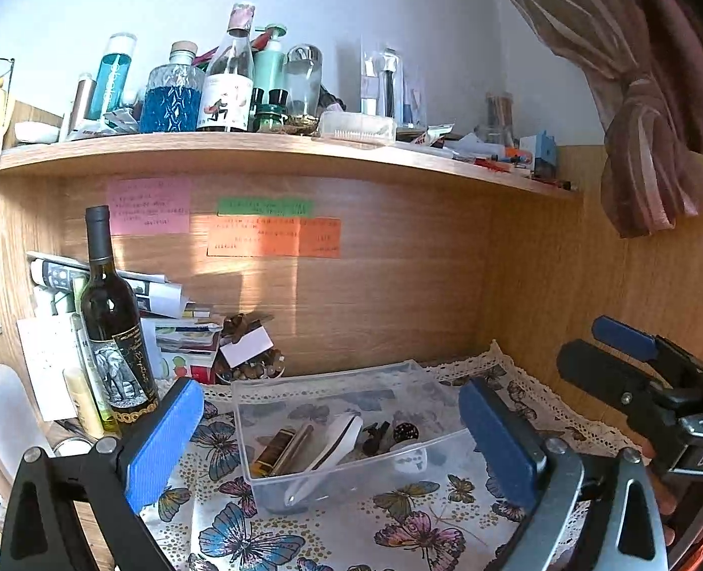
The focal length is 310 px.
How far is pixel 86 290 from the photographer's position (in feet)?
0.755

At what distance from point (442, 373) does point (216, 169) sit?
1.614ft

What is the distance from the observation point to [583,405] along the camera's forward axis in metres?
0.354

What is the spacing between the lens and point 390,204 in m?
0.499

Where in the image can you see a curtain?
(645, 117)

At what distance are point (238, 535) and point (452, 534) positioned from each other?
0.206m

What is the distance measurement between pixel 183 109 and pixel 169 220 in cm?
21.7

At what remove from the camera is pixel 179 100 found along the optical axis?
0.712 ft

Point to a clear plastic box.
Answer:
[438, 447]

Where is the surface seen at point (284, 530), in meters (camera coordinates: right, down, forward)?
(-0.059, 0.228, 0.217)

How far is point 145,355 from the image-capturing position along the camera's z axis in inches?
11.22

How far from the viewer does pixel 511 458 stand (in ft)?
0.223

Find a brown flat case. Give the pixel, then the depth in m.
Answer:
(277,452), 0.309 m

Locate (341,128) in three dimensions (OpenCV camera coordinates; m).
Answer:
(-0.007, -0.128, 0.229)

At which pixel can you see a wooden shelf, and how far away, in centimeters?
(282,152), 23.6 centimeters

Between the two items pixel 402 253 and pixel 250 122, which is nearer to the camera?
pixel 250 122

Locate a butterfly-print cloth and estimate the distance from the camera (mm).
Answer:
[332,551], 203 mm

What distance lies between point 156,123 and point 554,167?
54.7cm

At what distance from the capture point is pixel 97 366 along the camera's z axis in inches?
9.36

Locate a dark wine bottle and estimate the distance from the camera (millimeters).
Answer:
[115,328], 242 millimeters

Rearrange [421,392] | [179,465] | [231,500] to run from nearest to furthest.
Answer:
[231,500]
[179,465]
[421,392]

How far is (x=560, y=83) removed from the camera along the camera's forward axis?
1.273ft

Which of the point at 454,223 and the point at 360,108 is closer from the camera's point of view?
the point at 360,108
